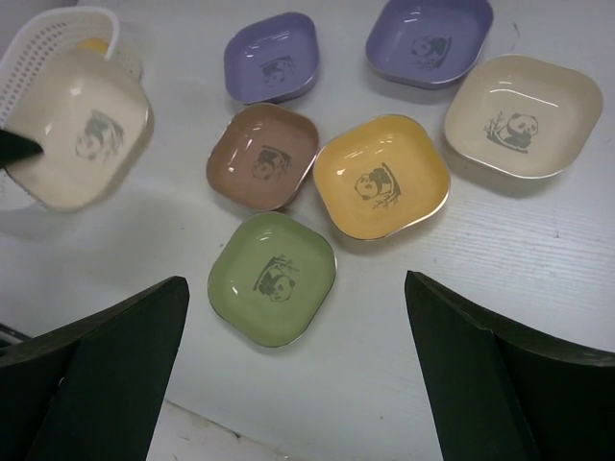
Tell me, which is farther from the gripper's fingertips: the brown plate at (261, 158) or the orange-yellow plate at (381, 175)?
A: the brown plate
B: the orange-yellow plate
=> A: the brown plate
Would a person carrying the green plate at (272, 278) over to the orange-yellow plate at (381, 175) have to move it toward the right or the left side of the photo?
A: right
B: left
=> A: right
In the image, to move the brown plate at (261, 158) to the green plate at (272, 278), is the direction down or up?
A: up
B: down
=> B: down
